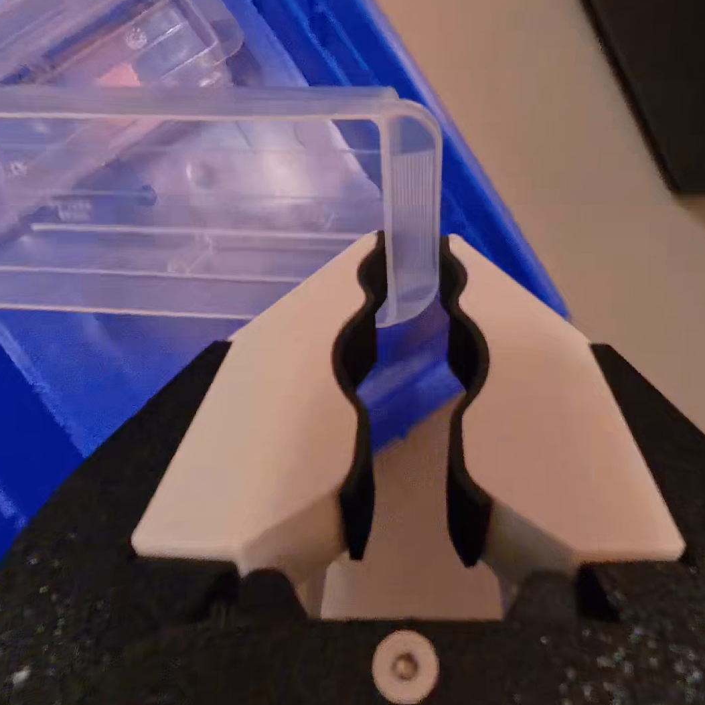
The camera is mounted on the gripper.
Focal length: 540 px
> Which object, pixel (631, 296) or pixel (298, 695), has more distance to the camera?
pixel (631, 296)
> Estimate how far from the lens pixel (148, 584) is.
7 centimeters
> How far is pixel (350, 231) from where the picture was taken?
16 centimeters
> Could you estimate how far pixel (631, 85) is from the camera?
24 centimeters
